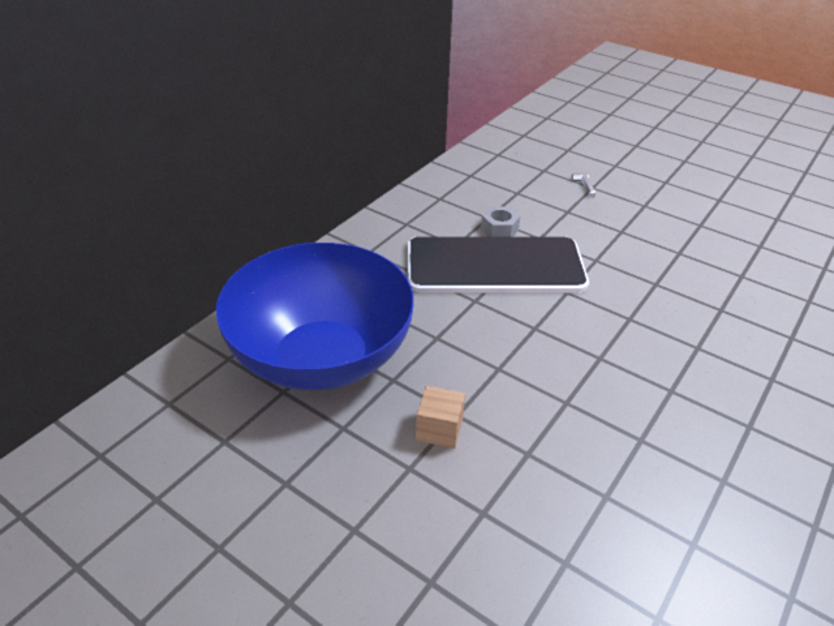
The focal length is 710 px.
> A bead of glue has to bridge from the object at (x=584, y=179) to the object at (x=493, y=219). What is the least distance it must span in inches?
4
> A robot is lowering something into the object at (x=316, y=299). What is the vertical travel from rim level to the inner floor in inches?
2
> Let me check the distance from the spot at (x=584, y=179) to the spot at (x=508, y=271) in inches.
7
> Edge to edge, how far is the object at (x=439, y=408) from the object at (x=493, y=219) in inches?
9
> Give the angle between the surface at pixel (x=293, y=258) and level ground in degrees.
79
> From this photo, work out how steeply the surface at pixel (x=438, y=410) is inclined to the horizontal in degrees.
0
